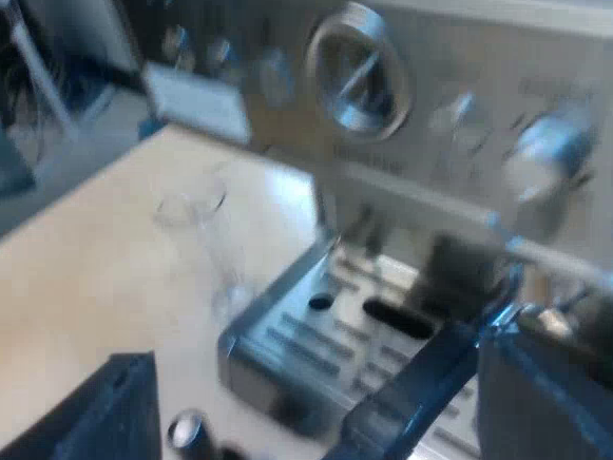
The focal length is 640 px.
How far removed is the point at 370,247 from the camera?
0.49 m

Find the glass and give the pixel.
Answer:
[198, 234]

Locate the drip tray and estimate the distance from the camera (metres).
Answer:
[308, 340], 0.442 metres

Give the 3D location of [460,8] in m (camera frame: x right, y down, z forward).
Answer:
(0.043, -0.062, 0.182)

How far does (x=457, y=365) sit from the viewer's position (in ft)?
0.93

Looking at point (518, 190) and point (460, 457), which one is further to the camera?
point (460, 457)

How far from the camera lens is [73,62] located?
2.51 metres

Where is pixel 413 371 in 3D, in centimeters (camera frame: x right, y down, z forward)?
(4.7, 6.2, 28.3)

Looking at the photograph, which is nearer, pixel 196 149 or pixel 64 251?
pixel 64 251

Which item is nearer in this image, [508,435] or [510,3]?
[508,435]

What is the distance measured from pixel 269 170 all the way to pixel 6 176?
841 mm

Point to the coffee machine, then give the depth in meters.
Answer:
[457, 113], 0.205 meters

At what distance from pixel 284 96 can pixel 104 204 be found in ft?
1.63

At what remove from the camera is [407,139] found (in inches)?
8.95

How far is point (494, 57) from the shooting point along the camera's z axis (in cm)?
18.4

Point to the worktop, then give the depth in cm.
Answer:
(56, 303), 60.4 cm

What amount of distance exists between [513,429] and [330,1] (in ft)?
0.51

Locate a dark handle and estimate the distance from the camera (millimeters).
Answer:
[414, 382], 278 millimeters

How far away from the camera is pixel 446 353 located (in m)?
0.29

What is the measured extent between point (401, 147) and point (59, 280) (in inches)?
19.21

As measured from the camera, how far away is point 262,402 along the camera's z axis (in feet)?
1.49

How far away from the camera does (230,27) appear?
0.26 m
